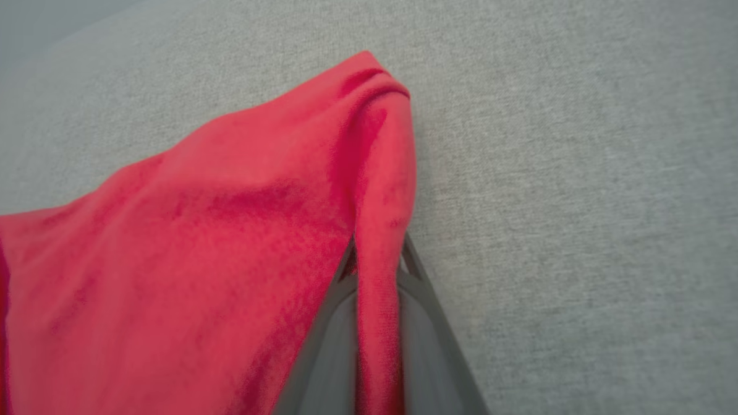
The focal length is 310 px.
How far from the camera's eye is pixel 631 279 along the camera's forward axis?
97 millimetres

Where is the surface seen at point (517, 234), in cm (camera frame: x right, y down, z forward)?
(5.3, 1.0, 10.9)

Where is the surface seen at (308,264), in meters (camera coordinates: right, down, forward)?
(-0.022, 0.020, 0.108)

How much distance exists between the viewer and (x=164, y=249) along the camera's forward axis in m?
0.127

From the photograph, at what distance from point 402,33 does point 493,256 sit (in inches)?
4.68

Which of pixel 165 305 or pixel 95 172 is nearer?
pixel 165 305

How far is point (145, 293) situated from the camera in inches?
4.76

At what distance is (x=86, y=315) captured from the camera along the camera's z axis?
4.98 inches

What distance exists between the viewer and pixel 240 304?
111 millimetres

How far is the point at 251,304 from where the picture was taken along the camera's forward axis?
0.354 ft

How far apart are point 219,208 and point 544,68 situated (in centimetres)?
15.0

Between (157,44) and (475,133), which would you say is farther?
(157,44)

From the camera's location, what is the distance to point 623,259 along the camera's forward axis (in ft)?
0.326

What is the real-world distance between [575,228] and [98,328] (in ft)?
0.616

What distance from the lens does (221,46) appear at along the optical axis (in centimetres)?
18.5

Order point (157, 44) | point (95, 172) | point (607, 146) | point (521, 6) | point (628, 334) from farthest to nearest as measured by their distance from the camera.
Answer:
point (157, 44) → point (95, 172) → point (521, 6) → point (607, 146) → point (628, 334)

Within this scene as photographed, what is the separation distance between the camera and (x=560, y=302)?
0.099 metres

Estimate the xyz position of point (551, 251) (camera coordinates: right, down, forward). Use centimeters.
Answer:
(6.3, 1.5, 10.4)

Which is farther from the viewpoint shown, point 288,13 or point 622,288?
point 288,13

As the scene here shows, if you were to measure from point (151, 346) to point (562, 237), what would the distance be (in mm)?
157

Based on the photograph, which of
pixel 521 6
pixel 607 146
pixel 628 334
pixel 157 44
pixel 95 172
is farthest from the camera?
pixel 157 44

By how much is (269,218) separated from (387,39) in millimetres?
108
